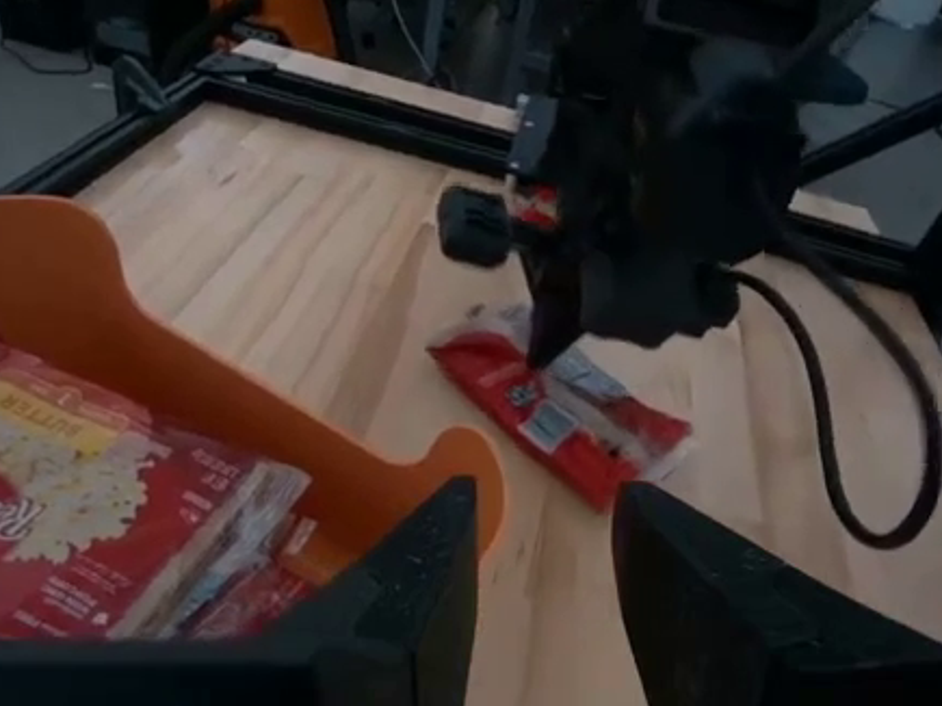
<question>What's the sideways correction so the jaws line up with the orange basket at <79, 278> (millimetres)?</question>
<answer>206 mm to the left</answer>
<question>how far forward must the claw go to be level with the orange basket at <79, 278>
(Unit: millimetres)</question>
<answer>230 mm</answer>
